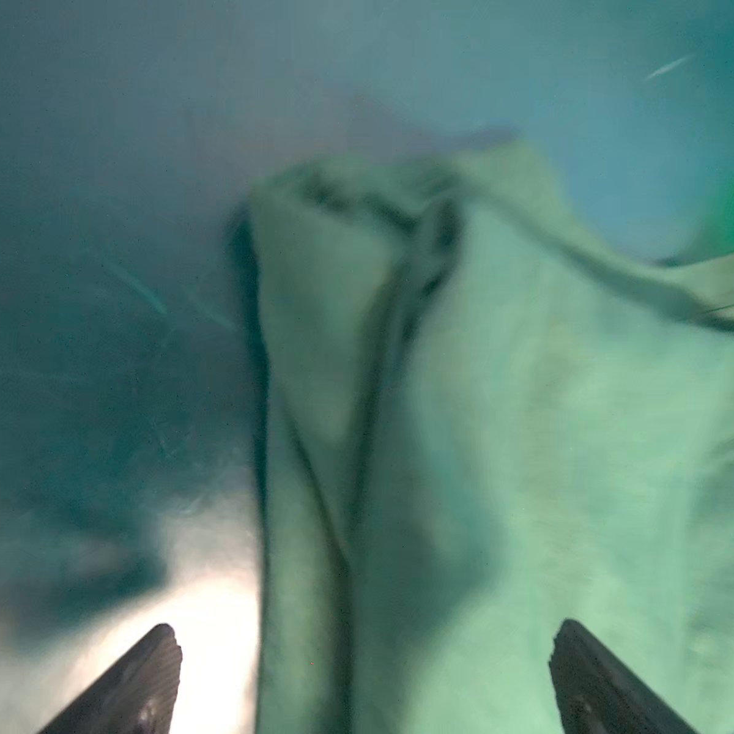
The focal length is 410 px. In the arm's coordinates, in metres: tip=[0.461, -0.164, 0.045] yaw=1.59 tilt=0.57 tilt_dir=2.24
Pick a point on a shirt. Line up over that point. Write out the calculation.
Shirt: pixel (517, 414)
Spot straight below the gripper: (319, 554)
Error right in the image ≈ 0.060 m
Error up in the image ≈ 0.035 m
Image right, in the arm's axes = (cos(yaw), sin(yaw)) = (cos(1.59), sin(1.59)) = (-0.019, 1.000)
Image up, in the arm's axes = (-sin(yaw), cos(yaw)) = (-1.000, -0.019)
Move = error right × image right + error up × image up = 0.060 × (-0.019, 1.000) + 0.035 × (-1.000, -0.019) = (-0.036, 0.059) m
Goal = tip + move = (0.461, -0.164) + (-0.036, 0.059) = (0.425, -0.105) m
Distance to move = √((-0.036)² + 0.059²) = 0.069 m
Already lined up (within 0.02 m)? 0.069 ≥ 0.02, so no
